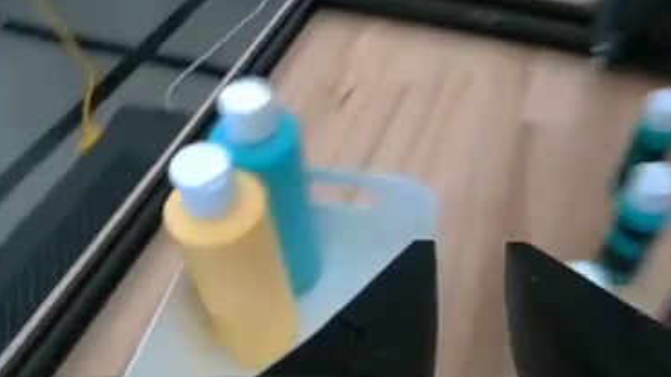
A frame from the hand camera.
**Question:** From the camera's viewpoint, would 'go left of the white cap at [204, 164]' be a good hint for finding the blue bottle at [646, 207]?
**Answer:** No

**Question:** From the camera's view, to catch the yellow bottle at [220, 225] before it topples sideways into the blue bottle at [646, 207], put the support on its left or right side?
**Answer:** Right

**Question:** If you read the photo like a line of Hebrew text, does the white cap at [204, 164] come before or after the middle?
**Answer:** After

